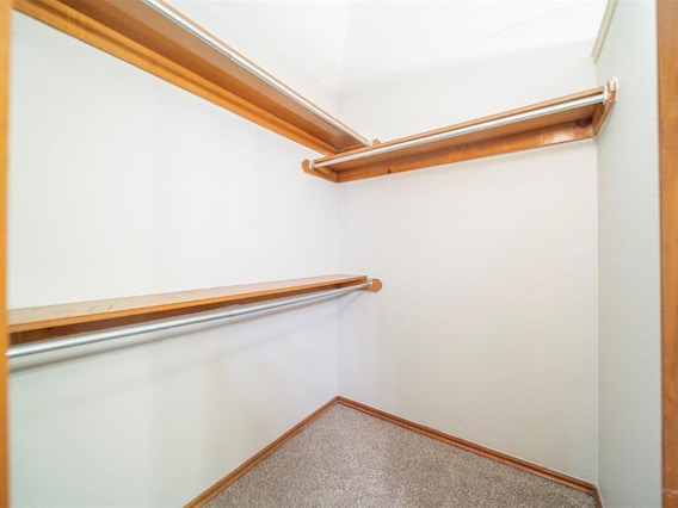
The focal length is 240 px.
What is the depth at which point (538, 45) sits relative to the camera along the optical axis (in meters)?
1.10

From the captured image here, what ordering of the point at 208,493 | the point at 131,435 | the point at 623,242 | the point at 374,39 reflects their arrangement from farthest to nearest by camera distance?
the point at 374,39 > the point at 208,493 > the point at 131,435 > the point at 623,242

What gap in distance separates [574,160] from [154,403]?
2021 millimetres

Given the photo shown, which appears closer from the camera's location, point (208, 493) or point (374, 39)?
point (208, 493)

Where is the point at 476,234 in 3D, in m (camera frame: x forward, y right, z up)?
(1.26, 0.75, 0.11)

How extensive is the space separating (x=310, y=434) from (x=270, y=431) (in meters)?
0.26

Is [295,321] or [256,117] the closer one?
[256,117]

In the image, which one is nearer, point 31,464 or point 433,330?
point 31,464

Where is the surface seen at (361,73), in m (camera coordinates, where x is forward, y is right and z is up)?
(1.62, 0.16, 1.20)

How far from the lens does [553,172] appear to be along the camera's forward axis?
1067mm

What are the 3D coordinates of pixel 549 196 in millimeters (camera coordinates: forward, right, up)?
(1079, 991, 270)

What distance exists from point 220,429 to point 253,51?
189cm

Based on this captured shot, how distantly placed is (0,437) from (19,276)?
618 mm

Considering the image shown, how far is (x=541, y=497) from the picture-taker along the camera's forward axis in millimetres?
1029

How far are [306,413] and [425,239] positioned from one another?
134 centimetres

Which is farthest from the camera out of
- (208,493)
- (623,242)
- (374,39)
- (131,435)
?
(374,39)

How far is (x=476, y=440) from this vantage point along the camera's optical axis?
1.29 metres

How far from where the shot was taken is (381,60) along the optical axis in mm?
1520

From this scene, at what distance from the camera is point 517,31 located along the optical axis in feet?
3.77

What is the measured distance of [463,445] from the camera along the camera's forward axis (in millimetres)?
1317

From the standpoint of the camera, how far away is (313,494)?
112 cm

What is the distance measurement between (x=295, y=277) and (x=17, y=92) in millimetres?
1171

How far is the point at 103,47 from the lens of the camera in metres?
0.87
